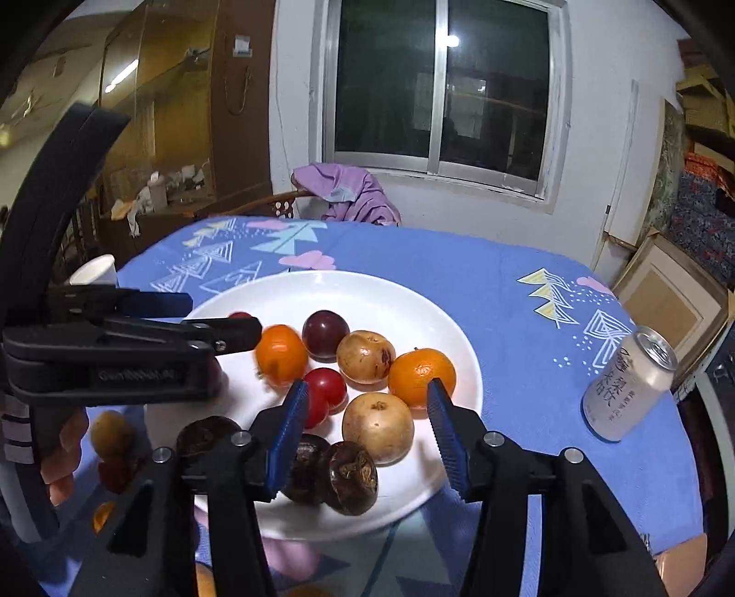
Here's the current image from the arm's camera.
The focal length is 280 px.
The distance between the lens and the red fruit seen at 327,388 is 0.18 m.
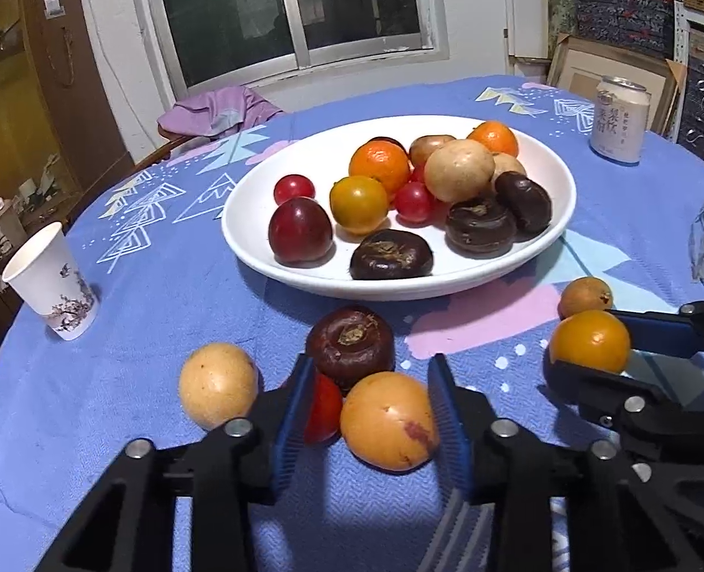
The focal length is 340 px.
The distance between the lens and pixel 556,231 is 0.15 m.
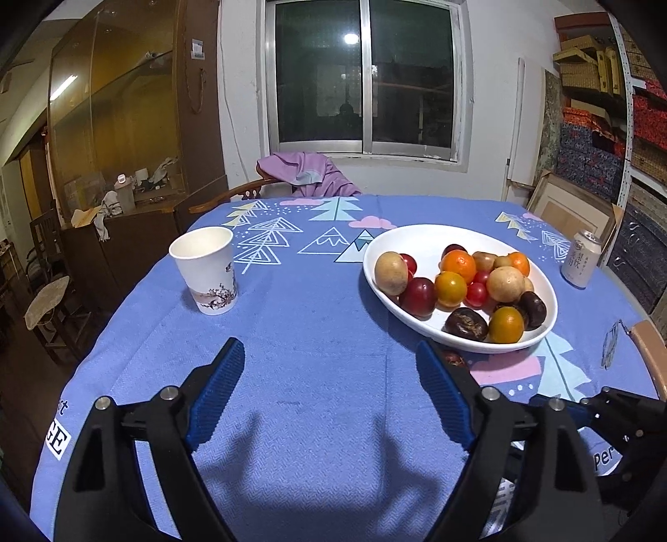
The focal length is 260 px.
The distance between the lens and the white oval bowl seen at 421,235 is 0.37 m.
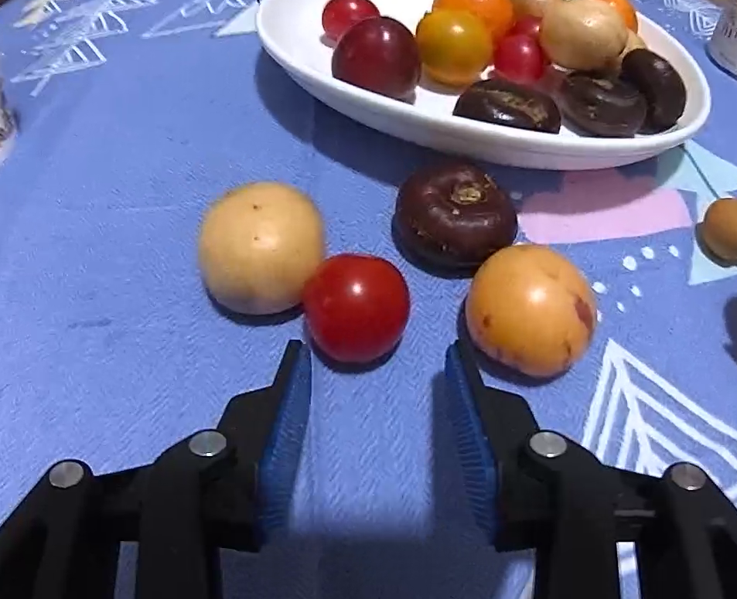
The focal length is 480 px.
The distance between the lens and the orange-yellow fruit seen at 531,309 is 0.12 m.
